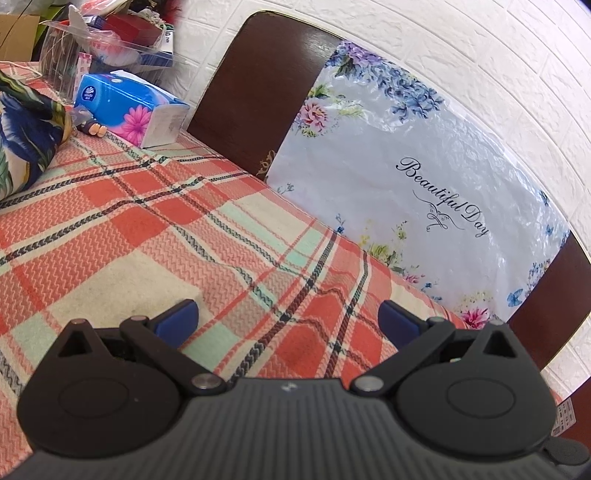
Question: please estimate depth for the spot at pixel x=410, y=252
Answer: about 35.8 cm

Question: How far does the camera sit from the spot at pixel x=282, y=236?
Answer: about 26.8 cm

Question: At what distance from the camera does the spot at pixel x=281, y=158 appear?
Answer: about 37.6 cm

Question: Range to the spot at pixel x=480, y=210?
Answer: about 30.8 cm

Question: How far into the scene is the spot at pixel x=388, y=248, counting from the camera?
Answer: about 36.8 cm

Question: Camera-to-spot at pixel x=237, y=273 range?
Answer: about 18.5 cm

